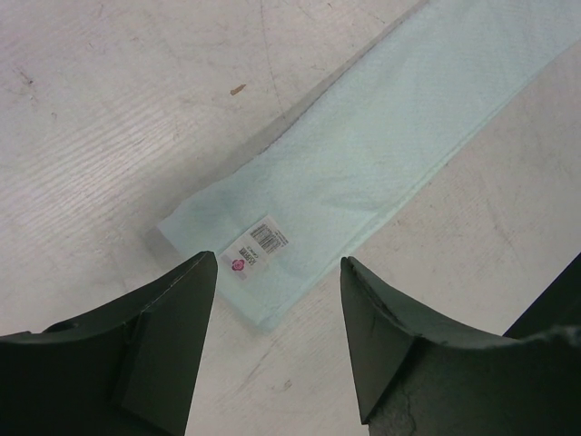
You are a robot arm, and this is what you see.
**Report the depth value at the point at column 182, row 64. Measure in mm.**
Its depth is about 232 mm.

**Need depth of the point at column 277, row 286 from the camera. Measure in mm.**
Roughly 275 mm.

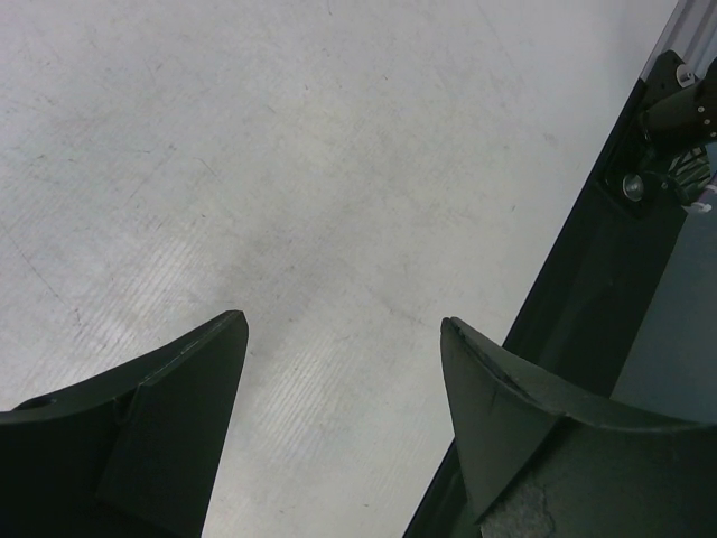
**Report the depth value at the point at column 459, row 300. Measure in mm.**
Its depth is about 384 mm.

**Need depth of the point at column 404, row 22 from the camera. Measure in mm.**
Roughly 387 mm.

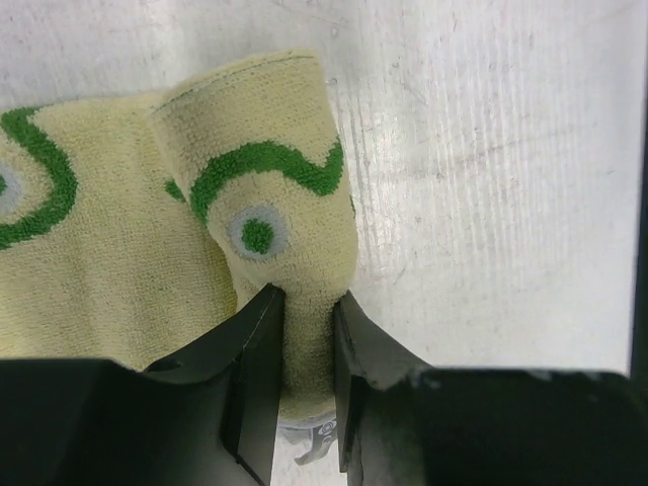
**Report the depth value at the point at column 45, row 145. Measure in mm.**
Its depth is about 130 mm.

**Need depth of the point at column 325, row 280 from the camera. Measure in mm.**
Roughly 125 mm.

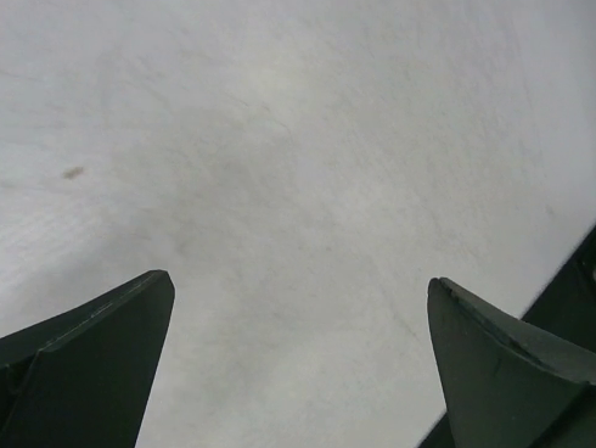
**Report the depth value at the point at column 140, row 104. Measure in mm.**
Its depth is about 331 mm.

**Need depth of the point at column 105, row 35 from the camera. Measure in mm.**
Roughly 324 mm.

